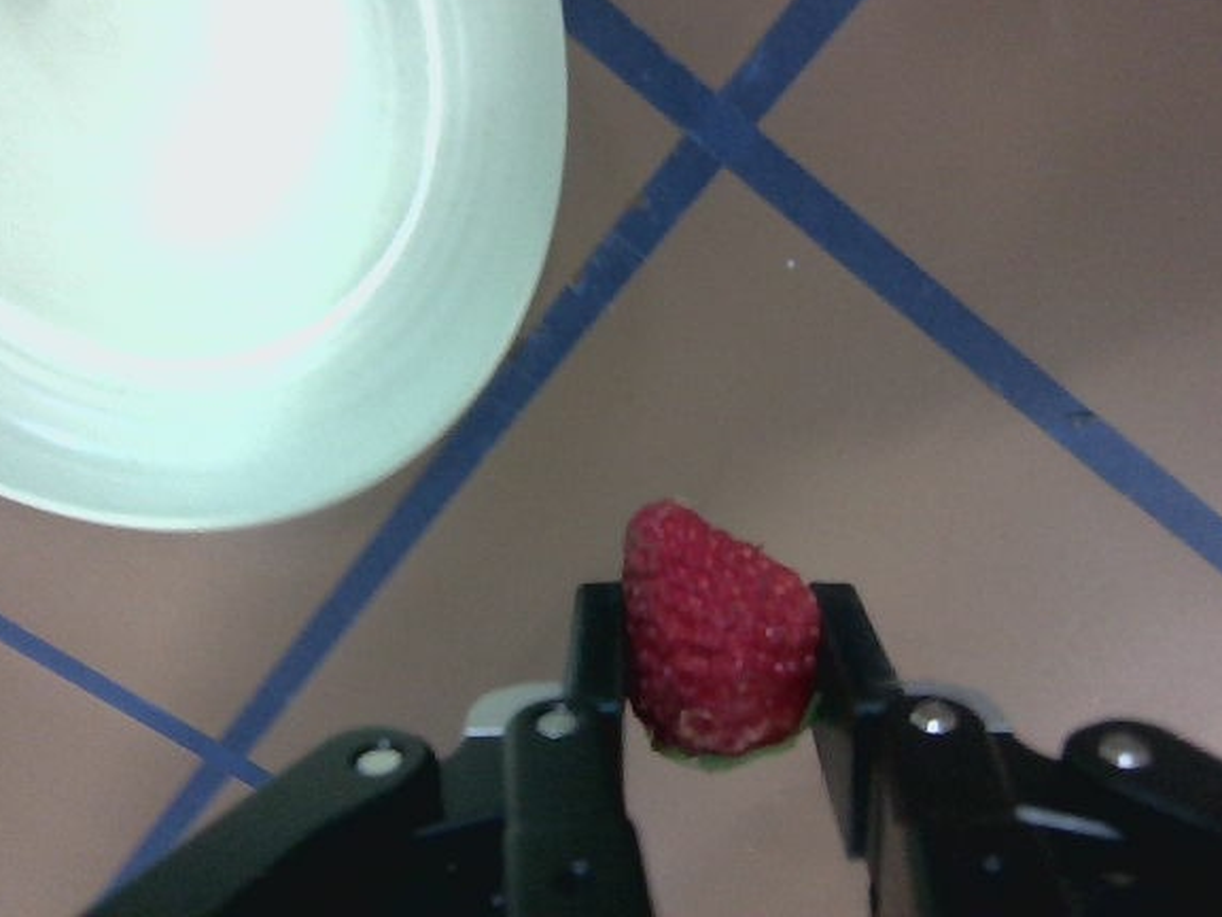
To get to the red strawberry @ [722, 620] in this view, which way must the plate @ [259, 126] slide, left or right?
Right

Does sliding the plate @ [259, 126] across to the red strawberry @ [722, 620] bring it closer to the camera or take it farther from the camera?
Closer

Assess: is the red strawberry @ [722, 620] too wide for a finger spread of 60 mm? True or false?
False

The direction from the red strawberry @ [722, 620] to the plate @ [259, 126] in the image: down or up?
Up

